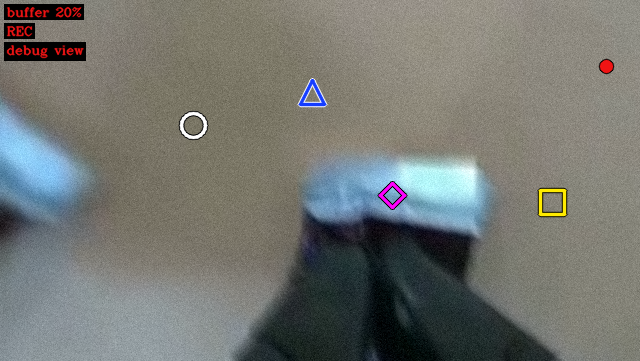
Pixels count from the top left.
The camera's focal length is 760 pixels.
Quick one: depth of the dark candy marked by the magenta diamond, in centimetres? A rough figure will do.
11
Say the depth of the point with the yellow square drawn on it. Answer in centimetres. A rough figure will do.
12
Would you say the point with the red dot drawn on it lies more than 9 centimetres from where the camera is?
yes
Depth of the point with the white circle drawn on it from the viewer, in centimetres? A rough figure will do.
11
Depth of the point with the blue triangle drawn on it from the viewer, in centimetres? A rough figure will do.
11
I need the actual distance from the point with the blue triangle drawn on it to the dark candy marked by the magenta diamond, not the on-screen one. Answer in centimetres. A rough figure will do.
2
